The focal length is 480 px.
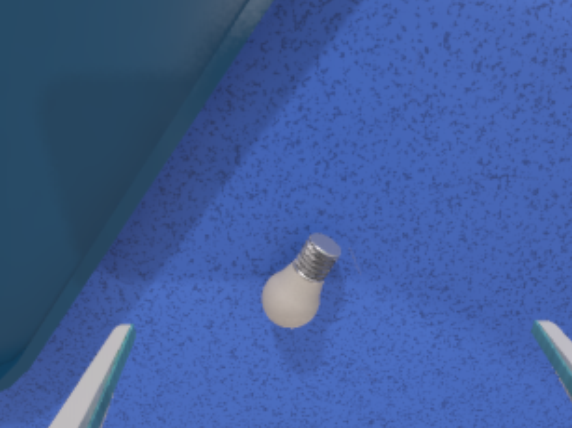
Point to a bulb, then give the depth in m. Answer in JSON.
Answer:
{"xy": [300, 283], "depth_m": 0.154}

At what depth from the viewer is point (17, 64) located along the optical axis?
135mm

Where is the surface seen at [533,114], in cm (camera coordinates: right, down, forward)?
(7.4, -3.0, 14.3)

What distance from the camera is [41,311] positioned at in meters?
0.177

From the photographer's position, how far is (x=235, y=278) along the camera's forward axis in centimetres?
17.3

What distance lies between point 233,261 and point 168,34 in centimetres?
7.7

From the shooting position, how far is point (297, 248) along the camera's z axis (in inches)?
6.55

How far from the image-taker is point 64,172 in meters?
0.150

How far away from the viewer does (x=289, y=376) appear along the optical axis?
0.196 metres

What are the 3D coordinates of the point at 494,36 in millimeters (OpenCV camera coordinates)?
(58, -49, 132)

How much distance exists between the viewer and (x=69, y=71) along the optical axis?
5.34 inches

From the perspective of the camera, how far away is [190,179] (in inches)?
6.08
